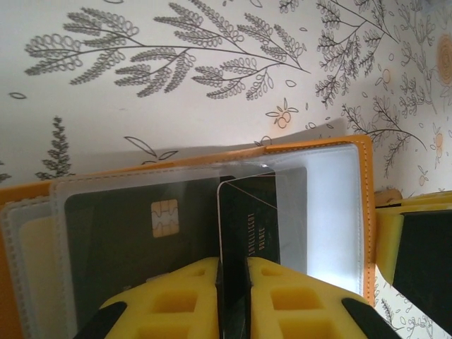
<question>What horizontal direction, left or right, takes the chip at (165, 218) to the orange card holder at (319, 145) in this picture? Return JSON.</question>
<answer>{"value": "right"}</answer>
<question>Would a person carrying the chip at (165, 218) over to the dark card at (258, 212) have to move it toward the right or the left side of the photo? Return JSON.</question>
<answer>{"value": "right"}</answer>
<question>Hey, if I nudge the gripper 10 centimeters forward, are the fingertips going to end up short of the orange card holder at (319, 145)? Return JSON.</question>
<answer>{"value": false}</answer>
